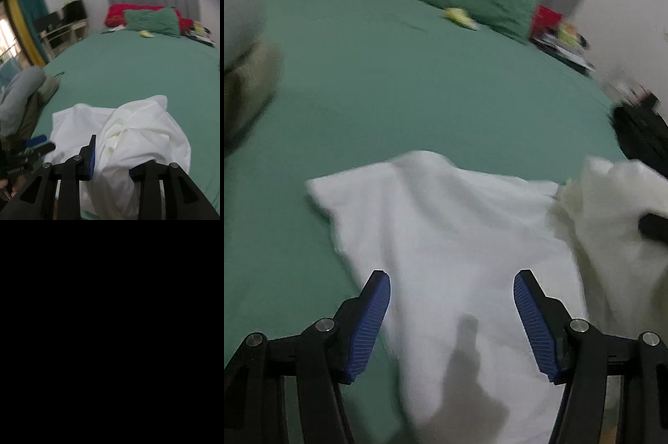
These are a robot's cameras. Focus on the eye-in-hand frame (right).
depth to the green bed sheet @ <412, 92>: 0.29 m
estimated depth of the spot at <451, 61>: 0.40 m
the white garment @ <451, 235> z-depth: 0.18 m
